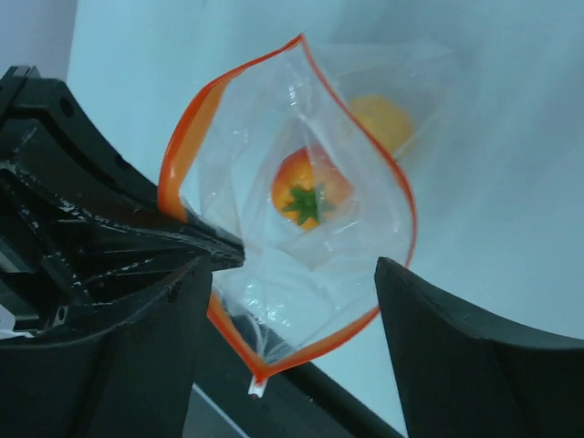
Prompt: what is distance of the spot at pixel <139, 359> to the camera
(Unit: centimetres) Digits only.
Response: 8

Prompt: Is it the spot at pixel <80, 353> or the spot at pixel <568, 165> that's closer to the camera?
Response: spot at pixel <80, 353>

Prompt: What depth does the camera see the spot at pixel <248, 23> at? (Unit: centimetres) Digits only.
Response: 38

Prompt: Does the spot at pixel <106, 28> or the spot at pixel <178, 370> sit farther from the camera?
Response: spot at pixel <106, 28>

